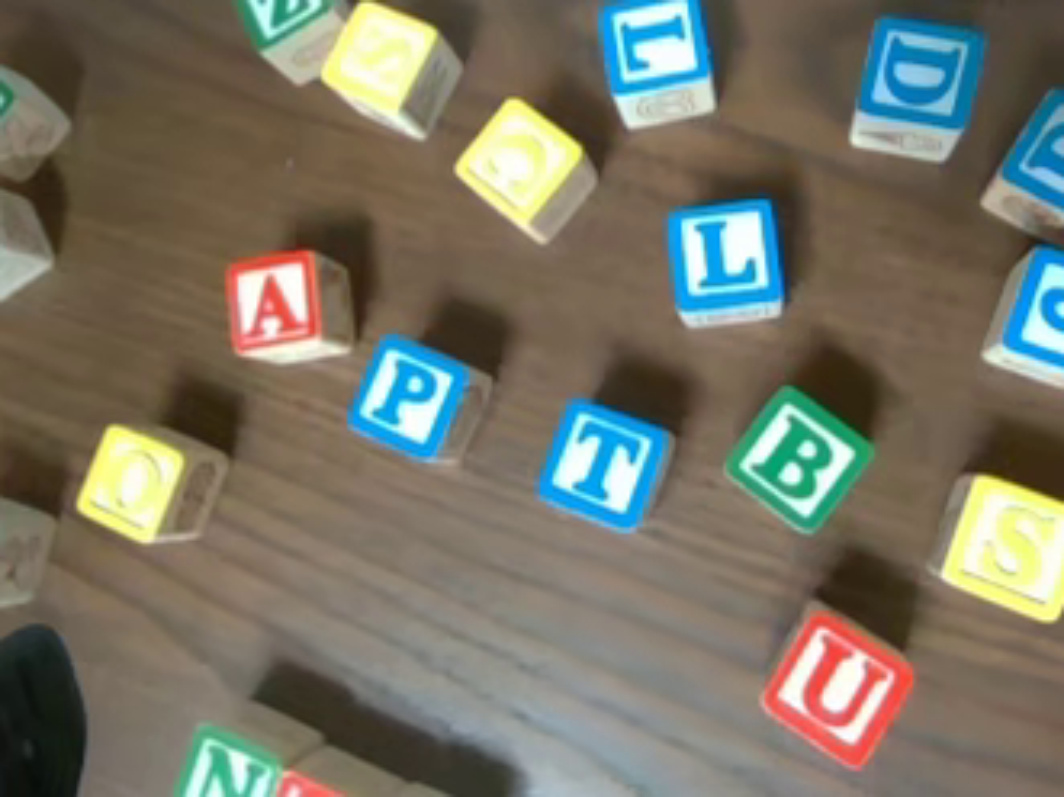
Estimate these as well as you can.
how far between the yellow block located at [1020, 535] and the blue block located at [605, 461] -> The blue block located at [605, 461] lies at a distance from the yellow block located at [1020, 535] of about 4.3 in.
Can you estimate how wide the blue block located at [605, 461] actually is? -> For the blue block located at [605, 461], the width is 1.2 in.
